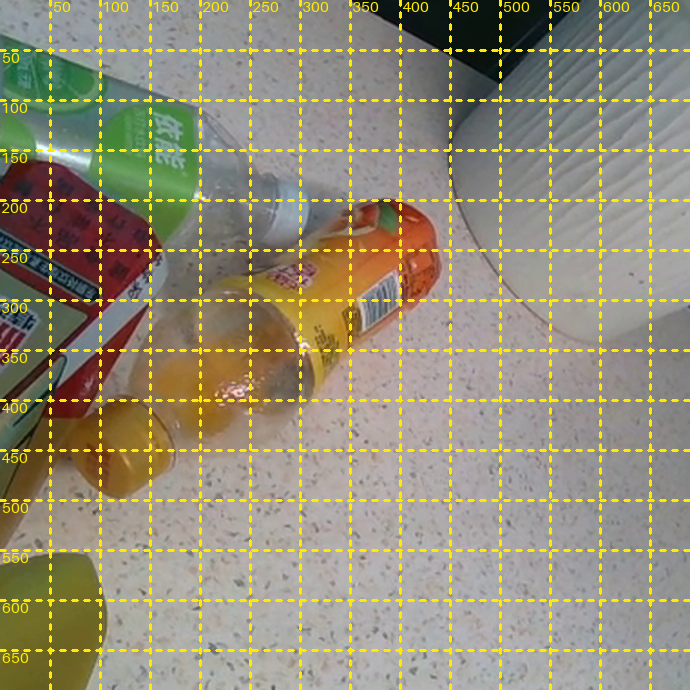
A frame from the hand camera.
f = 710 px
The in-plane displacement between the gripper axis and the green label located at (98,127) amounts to 131 millimetres to the left and 24 millimetres up.
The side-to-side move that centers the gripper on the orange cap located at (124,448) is 105 millimetres to the left.
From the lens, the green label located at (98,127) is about 259 millimetres away.
